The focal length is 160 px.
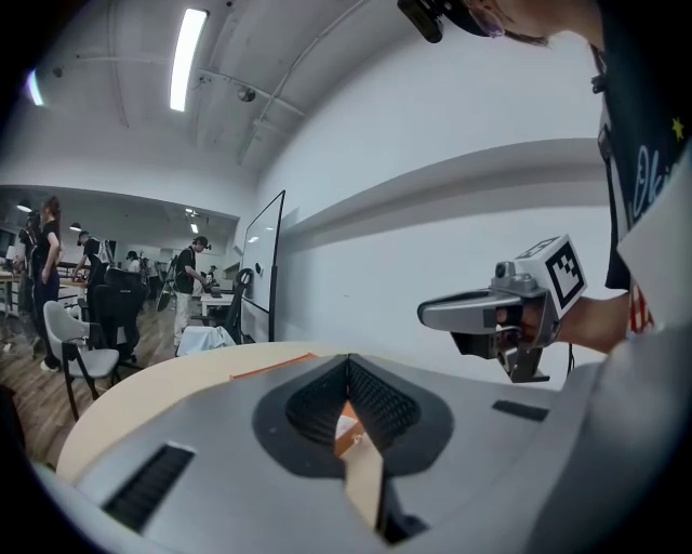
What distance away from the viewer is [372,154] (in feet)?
2.289

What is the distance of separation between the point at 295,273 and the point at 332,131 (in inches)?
47.90

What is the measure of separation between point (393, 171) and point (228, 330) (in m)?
1.601

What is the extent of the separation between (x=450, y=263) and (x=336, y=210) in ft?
2.238

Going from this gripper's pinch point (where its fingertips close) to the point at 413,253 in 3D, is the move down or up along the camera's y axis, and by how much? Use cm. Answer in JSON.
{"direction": "up", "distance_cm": 15.6}

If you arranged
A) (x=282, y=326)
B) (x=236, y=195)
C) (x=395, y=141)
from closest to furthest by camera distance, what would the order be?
(x=395, y=141), (x=282, y=326), (x=236, y=195)

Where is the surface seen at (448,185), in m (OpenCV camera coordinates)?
(0.435, -0.393, 0.582)

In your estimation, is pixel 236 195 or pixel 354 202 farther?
pixel 236 195

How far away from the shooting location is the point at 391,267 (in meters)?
0.761

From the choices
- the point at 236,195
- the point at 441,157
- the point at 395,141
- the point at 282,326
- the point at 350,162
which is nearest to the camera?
the point at 441,157

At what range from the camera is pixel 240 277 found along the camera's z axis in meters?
1.375

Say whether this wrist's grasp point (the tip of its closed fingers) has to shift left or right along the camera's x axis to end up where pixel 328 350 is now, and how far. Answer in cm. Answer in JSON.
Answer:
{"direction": "left", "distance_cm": 9.8}

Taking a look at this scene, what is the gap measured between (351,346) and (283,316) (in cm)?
95.8

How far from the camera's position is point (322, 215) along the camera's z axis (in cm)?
102.4

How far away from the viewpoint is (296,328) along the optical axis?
1.339 metres

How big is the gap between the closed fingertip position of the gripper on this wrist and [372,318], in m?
0.729

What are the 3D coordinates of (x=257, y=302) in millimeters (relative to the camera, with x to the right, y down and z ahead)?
(-745, 215, 1256)

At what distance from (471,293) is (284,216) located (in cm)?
149.0

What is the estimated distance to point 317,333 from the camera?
44.18 inches

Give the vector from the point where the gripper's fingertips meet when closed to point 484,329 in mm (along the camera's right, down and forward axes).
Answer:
(128, -1, 19)

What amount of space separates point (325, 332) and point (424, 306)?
3.184ft

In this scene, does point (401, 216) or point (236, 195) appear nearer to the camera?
point (401, 216)

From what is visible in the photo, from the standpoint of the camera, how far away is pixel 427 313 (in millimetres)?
170

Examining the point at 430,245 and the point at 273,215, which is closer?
the point at 430,245

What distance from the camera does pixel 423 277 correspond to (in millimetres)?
648

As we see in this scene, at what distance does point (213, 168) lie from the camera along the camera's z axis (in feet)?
6.796

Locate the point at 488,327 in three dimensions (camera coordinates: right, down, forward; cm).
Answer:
(13.9, 5.0, 12.7)
